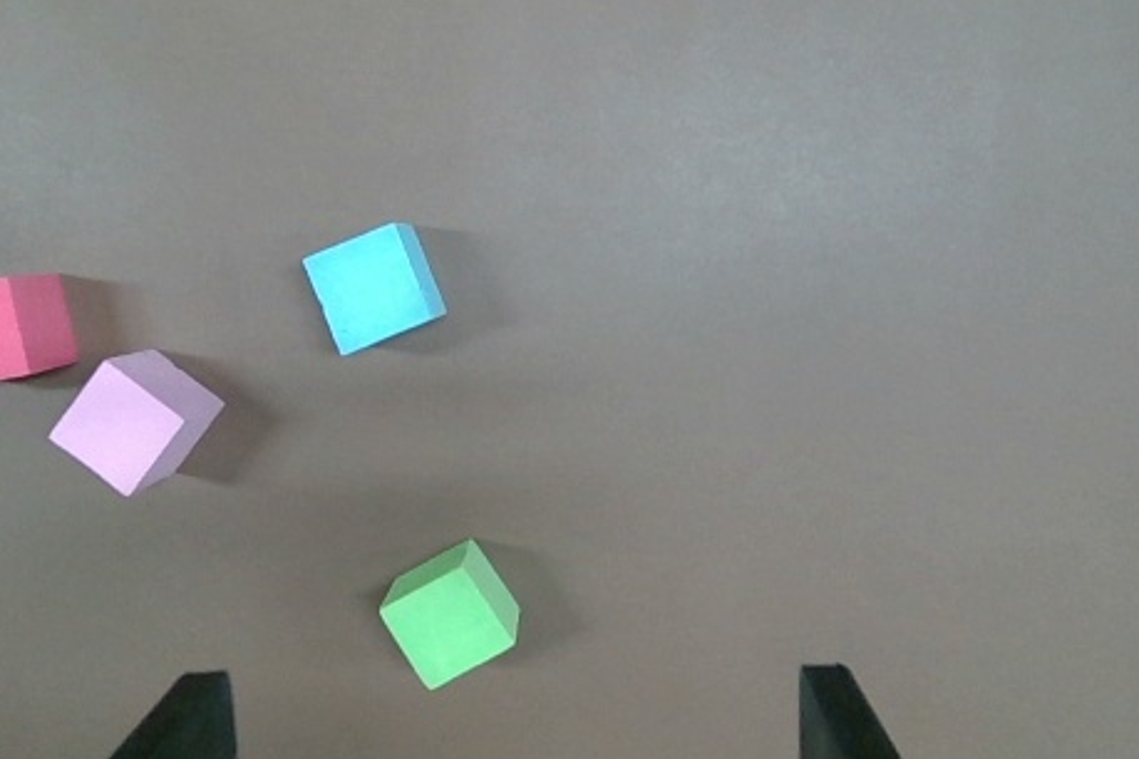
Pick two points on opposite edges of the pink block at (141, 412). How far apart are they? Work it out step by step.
Physical size ≈ 7.9 cm
Endpoints: (97, 472), (176, 367)
Size in the image = √((176 - 97)² + (472 - 367)²) = 131 px
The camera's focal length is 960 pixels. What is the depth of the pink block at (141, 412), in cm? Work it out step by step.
Depth = focal length · physical size / size in the image = 960 · 7.9 / 131 = 57.9 cm
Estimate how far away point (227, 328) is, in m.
0.620
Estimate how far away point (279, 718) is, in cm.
64.3
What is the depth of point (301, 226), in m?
0.613
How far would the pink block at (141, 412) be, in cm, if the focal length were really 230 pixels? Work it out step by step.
Depth = focal length · physical size / size in the image = 230 · 7.9 / 131 = 13.9 cm
